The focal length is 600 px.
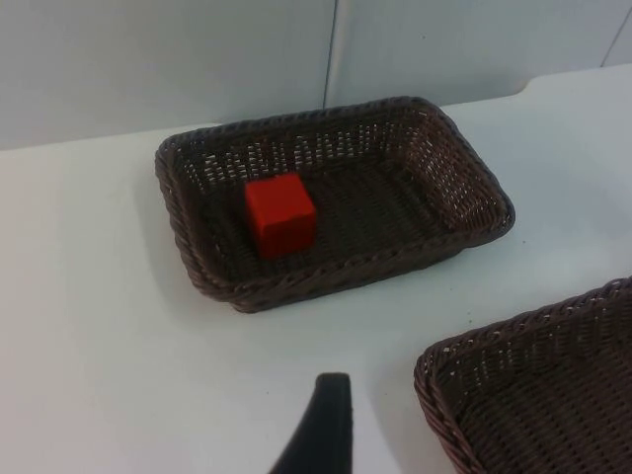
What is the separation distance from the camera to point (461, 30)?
2.283ft

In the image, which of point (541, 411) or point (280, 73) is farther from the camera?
point (280, 73)

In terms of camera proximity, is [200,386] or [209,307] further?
[209,307]

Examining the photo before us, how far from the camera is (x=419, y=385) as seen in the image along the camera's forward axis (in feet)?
1.412

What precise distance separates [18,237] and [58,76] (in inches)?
6.17

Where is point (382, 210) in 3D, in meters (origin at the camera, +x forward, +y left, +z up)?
(0.598, -0.062, 0.037)

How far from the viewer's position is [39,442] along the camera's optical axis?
44.2 centimetres

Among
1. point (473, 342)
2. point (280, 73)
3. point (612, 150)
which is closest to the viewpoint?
point (473, 342)

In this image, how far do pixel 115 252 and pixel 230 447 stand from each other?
8.46 inches

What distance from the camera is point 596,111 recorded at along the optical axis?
76.5 cm

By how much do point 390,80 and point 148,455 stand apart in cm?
49.2

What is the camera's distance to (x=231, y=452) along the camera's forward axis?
451 mm

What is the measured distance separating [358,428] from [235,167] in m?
0.270

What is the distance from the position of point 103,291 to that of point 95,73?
216 millimetres

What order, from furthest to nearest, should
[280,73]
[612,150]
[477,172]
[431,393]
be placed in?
[612,150] → [280,73] → [477,172] → [431,393]

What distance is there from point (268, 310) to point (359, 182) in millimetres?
175

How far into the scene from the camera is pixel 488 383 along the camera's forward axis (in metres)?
0.483

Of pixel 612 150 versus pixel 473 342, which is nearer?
pixel 473 342

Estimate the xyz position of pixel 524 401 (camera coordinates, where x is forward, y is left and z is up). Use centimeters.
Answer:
(48.5, -16.3, -12.2)

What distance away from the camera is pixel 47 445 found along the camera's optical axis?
1.448 ft

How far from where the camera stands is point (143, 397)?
471 millimetres

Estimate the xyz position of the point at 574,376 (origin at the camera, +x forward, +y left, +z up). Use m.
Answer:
(0.505, -0.210, -0.106)

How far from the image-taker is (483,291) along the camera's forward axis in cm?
56.7
